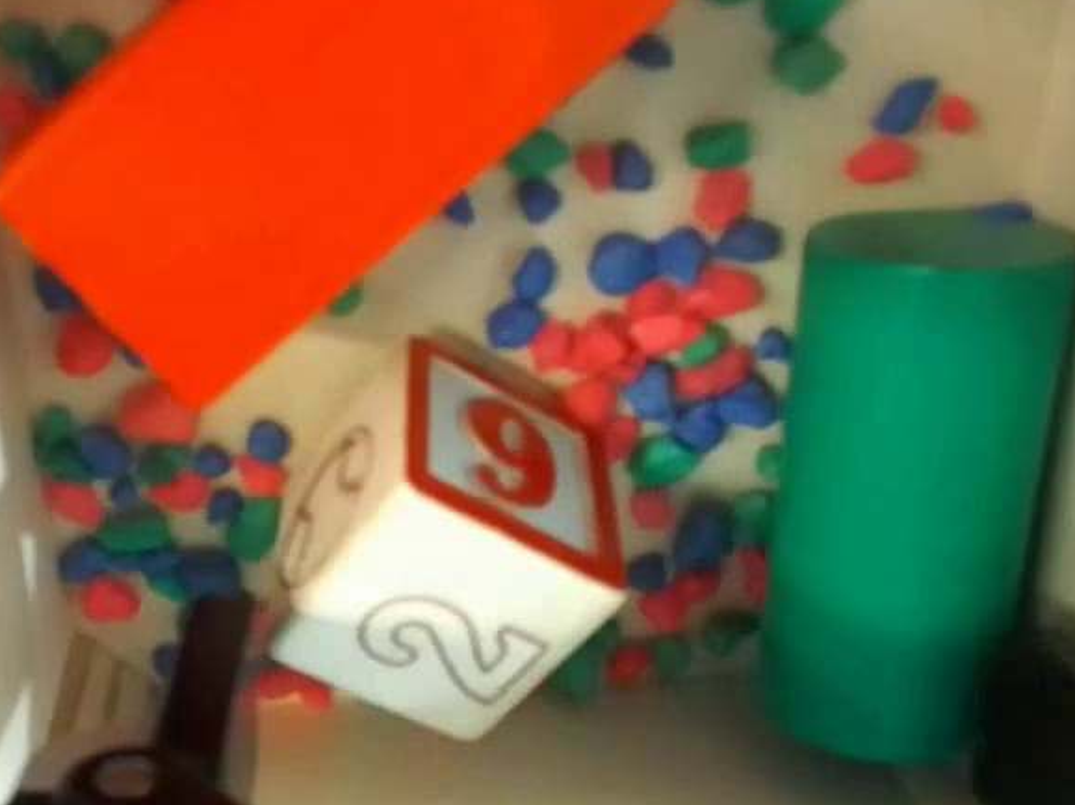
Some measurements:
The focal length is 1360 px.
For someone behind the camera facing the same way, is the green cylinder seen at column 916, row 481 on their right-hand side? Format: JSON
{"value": "yes"}
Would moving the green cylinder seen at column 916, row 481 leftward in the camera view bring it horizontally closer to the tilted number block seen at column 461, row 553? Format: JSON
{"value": "yes"}
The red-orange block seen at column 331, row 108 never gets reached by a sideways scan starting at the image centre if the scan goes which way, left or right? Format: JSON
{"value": "right"}
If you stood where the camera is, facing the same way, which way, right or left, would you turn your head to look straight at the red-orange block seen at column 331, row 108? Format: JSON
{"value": "left"}
